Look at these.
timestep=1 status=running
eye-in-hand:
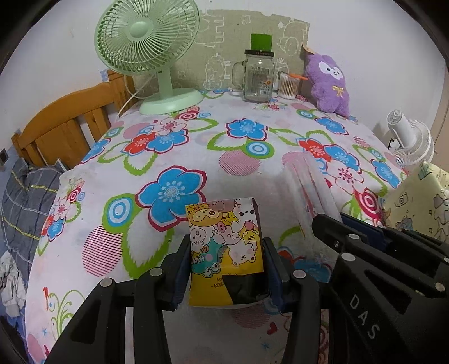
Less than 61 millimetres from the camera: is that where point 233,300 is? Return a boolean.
false

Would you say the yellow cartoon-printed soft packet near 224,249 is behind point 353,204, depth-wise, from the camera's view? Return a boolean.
false

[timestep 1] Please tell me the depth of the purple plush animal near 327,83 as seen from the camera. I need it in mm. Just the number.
342

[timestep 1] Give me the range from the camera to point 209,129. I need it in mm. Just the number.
284

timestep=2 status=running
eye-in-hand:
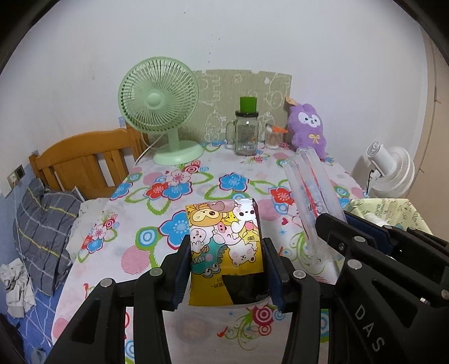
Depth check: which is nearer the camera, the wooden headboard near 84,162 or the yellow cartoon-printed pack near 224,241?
yellow cartoon-printed pack

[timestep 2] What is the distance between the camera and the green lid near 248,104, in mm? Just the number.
455

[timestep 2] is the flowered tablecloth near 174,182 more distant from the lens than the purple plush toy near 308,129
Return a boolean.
false

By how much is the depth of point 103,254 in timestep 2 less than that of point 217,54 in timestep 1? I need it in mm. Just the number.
137

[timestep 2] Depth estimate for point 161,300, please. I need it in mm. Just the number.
62

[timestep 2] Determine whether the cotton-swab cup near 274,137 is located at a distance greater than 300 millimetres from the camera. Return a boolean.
true

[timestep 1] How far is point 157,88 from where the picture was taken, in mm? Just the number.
447

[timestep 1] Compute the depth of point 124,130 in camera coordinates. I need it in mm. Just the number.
307

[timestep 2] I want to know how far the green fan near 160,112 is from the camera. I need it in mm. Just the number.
368

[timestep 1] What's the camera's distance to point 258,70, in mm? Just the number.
320

